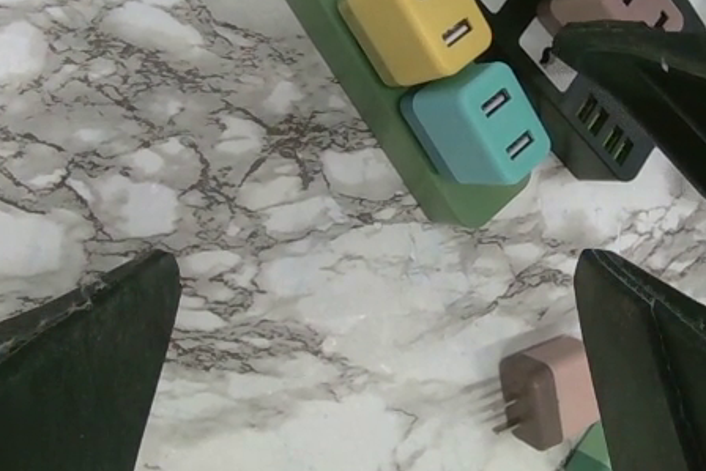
the teal plug located at [468, 115] forward distance from tips along the tool axis (cm):
8.4
left or right from the fingertips to the teal plug located at [468, 115]:
right
